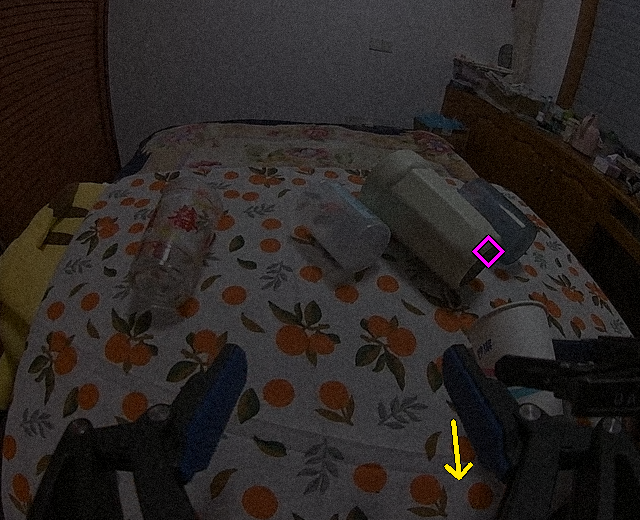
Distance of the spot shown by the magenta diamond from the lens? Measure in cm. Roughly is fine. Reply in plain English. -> Its depth is about 26 centimetres.
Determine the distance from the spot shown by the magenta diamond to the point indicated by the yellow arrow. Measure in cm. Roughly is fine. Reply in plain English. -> My estimate is 20 centimetres.
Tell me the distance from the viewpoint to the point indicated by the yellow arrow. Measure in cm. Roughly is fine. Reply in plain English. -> 15 centimetres from the camera.
